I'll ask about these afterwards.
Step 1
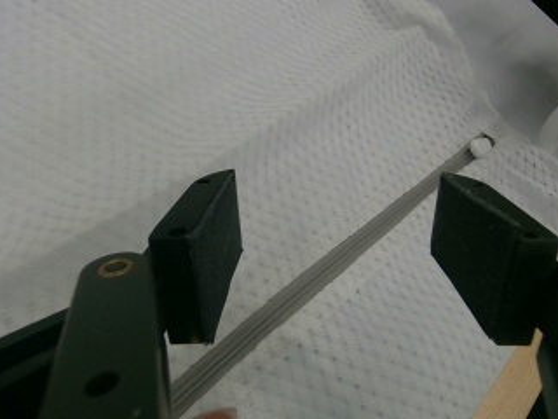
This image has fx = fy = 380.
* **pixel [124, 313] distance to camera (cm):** 6.3
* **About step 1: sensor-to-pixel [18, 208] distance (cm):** 15.0
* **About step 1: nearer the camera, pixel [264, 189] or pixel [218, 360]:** pixel [218, 360]
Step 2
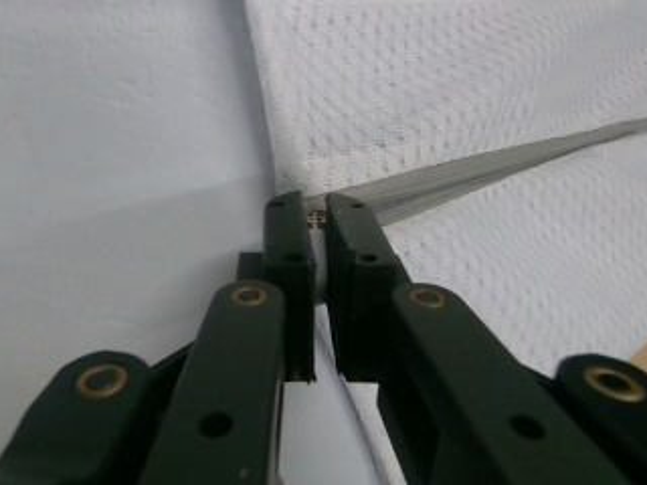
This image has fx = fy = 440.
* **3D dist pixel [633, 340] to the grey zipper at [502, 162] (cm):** 11.2
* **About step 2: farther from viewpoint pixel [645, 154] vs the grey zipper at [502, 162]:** pixel [645, 154]
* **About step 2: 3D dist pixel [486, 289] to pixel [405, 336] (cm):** 12.1
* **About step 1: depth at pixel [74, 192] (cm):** 15.7
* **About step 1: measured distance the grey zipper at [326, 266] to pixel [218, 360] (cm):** 6.0
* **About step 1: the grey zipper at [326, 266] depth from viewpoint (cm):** 16.9
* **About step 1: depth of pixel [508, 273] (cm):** 7.6
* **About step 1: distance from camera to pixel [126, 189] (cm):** 16.3
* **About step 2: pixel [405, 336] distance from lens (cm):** 7.0
